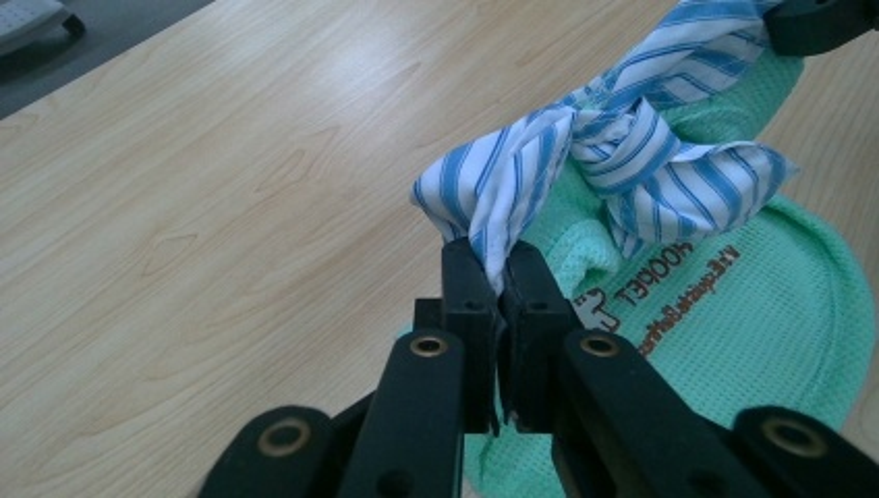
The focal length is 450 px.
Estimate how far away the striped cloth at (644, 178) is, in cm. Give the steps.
Actual size: about 4.7 cm
Edges: (586, 88), (684, 240)
Size in pixels = sqrt((684 - 586)^2 + (240 - 88)^2) = 181 px
Depth = focal length * actual size / size in pixels = 450 * 4.7 / 181 = 11.7 cm
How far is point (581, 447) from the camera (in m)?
0.067
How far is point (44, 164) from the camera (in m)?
0.268
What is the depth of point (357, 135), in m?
0.261
